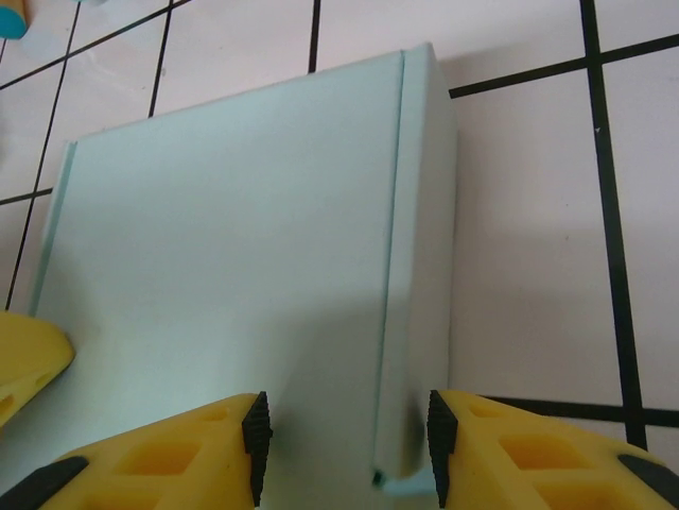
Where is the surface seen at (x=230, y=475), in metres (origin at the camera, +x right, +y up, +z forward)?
(-0.018, -0.036, 0.070)

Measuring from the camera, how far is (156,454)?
71 mm

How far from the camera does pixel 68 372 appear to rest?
5.54 inches

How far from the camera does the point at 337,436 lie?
9.0 centimetres

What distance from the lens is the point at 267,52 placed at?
7.50 inches

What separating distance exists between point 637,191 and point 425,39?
89 millimetres

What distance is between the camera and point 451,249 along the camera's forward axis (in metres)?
0.127

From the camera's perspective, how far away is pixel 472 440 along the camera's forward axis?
68mm

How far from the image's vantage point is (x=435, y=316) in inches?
4.35

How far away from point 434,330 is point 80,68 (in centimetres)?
28.9

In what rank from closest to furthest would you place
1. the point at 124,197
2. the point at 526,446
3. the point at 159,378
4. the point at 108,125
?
the point at 526,446, the point at 159,378, the point at 124,197, the point at 108,125

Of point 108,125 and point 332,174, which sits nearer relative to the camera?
point 332,174

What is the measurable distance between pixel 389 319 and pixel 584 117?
0.087 meters

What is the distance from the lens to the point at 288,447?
95 mm

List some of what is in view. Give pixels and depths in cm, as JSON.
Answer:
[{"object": "paper box", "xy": [233, 266], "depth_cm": 11.6}]

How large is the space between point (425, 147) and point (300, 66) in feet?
0.333

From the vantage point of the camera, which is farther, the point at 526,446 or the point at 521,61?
the point at 521,61

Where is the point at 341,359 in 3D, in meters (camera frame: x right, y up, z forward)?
(0.000, -0.022, 0.094)
